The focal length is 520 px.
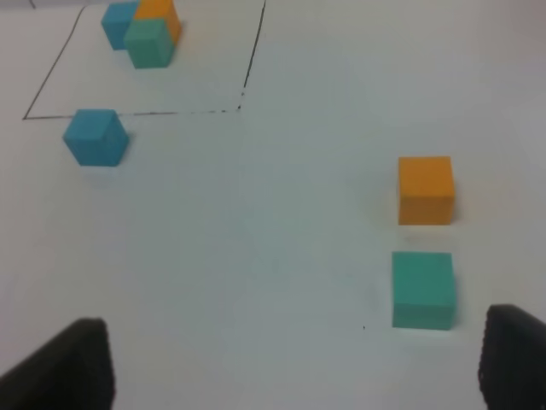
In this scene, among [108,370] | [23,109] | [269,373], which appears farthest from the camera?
[23,109]

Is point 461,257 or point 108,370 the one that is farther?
point 461,257

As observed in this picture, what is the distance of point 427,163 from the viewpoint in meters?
0.416

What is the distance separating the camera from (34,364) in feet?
0.312

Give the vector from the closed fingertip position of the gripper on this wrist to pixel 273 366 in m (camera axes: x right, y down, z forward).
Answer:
(-0.003, 0.083, 0.249)

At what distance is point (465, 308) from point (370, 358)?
0.259 feet

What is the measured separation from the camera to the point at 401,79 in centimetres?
54.1

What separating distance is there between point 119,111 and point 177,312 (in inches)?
10.29

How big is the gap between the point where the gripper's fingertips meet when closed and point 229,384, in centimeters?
26.4

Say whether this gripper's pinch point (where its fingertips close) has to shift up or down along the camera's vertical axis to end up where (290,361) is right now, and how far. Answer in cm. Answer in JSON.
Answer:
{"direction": "down", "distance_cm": 8.1}

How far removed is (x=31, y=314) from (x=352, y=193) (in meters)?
0.283

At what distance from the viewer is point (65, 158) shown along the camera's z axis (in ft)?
1.738

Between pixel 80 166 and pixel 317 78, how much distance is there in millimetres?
261

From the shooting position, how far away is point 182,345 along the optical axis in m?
0.387

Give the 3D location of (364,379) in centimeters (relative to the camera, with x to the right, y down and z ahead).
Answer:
(6.1, 11.8, 35.5)

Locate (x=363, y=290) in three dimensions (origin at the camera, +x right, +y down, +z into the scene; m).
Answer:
(0.067, 0.065, 0.397)

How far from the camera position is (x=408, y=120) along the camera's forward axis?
1.650 feet

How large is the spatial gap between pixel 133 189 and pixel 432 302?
290 millimetres

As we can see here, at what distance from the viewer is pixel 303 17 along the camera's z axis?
632mm

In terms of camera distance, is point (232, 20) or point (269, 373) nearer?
point (269, 373)

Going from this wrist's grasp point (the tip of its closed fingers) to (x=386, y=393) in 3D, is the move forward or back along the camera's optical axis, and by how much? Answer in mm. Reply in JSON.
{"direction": "forward", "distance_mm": 228}

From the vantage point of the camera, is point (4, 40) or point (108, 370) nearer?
point (108, 370)

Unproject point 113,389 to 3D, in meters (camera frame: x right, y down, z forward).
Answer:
(-0.037, 0.042, 0.121)

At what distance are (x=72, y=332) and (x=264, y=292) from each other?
0.303 m

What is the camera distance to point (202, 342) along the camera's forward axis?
0.387 metres

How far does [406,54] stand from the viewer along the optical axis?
565 mm

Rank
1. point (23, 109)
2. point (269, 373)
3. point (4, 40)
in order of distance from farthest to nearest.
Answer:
point (4, 40) > point (23, 109) > point (269, 373)
